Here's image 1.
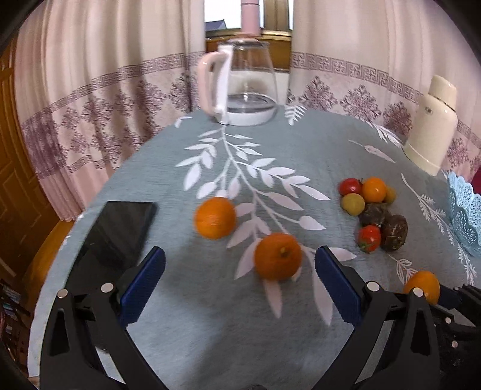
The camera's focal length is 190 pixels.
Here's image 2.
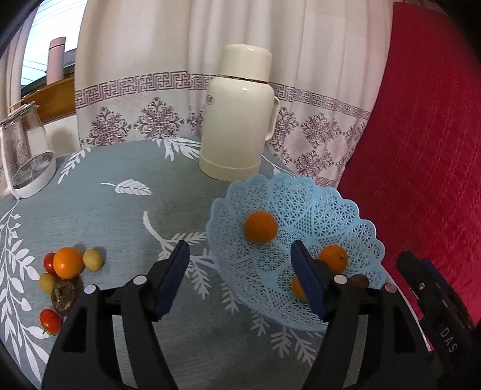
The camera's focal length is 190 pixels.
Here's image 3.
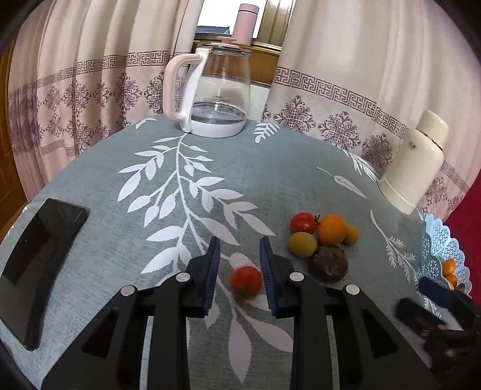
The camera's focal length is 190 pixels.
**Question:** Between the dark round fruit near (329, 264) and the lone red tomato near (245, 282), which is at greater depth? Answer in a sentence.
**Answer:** The dark round fruit sits farther back.

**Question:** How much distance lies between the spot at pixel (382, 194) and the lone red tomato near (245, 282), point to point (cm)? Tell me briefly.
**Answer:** Somewhere around 39.9 centimetres.

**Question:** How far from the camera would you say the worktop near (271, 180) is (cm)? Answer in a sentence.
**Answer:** The worktop near (271, 180) sits about 26.5 centimetres away.

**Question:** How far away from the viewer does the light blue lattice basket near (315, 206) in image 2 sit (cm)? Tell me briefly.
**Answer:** Looks like 26.5 centimetres.

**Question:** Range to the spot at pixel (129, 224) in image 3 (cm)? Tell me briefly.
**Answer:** 15.8 centimetres from the camera.

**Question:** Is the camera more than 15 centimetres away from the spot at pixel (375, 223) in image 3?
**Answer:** yes

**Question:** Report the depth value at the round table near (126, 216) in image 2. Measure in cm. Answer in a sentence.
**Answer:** It's about 22.4 centimetres away.

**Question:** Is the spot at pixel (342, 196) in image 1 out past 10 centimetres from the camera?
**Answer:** yes

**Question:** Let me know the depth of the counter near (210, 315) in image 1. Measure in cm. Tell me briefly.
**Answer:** About 11.7 centimetres from the camera.

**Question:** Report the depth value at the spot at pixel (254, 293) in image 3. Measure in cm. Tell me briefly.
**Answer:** Maybe 12.8 centimetres.

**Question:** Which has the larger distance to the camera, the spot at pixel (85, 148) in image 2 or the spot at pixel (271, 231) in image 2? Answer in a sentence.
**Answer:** The spot at pixel (85, 148) in image 2 is deeper.

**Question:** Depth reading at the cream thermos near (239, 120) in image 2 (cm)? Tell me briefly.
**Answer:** Close to 28.0 centimetres.

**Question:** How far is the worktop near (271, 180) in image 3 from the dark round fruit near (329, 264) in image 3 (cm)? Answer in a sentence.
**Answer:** They're about 15.0 centimetres apart.

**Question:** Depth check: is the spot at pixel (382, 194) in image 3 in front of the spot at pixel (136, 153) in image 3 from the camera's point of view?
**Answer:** no

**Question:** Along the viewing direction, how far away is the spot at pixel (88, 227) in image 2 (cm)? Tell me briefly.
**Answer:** 19.3 centimetres.

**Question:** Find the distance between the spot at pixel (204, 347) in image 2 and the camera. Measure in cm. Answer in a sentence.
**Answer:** The camera is 12.1 centimetres from the spot at pixel (204, 347) in image 2.

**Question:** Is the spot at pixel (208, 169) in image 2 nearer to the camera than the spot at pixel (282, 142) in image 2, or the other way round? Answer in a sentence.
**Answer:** Pretty sure it's the spot at pixel (208, 169) in image 2.

